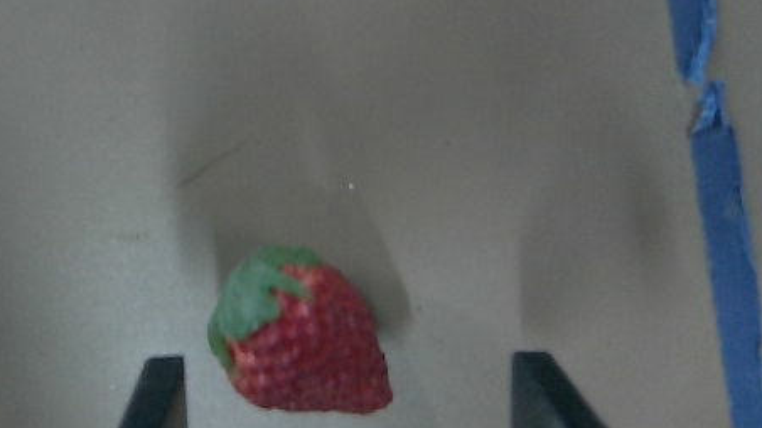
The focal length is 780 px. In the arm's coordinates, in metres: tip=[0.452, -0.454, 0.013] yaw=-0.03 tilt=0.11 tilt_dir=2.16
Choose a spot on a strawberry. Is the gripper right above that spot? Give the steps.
Strawberry: at (294, 342)
Where the gripper would land: (346, 392)
Error right in the picture ≈ -0.009 m
Error up in the picture ≈ 0.015 m
Picture right, in the arm's axes = (cos(yaw), sin(yaw)) = (cos(-0.03), sin(-0.03)) = (1.000, -0.030)
Picture up, in the arm's axes = (-sin(yaw), cos(yaw)) = (0.030, 1.000)
Move = error right * picture right + error up * picture up = -0.009 * (1.000, -0.030) + 0.015 * (0.030, 1.000) = (-0.009, 0.015) m
Goal = tip + move = (0.452, -0.454) + (-0.009, 0.015) = (0.443, -0.439) m
Distance to move = sqrt((-0.009)^2 + 0.015^2) = 0.017 m
Lined up (within 0.02 m)? 0.017 < 0.02, so yes
